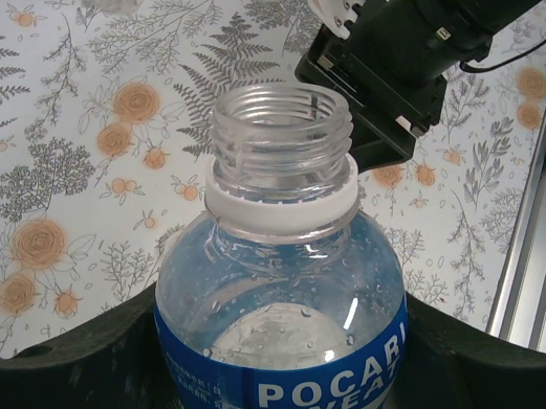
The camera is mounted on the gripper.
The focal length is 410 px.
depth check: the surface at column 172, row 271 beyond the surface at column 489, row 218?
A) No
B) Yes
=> A
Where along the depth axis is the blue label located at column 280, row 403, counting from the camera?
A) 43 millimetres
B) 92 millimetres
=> B
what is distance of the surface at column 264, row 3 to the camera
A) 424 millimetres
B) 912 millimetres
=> A
